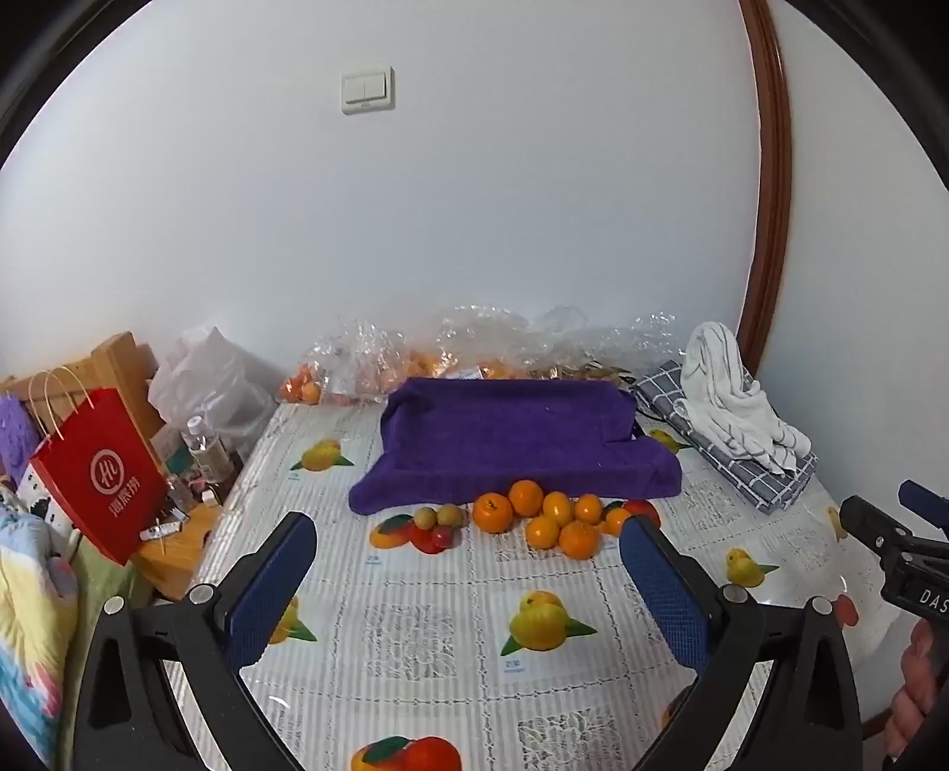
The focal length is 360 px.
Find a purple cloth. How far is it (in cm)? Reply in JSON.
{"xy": [456, 440], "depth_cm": 49.2}
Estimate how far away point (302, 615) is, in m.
0.272
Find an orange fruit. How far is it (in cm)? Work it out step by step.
Position in the image: (492, 512)
Endpoints: (492, 492), (492, 533)
Apparent span = 533 - 492 = 41 px
True span ≈ 4.2 cm
Distance from the camera = focal length × true span / apparent span = 360 × 4.2 / 41 = 36.9 cm
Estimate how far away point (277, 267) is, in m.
0.568
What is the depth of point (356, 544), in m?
0.350
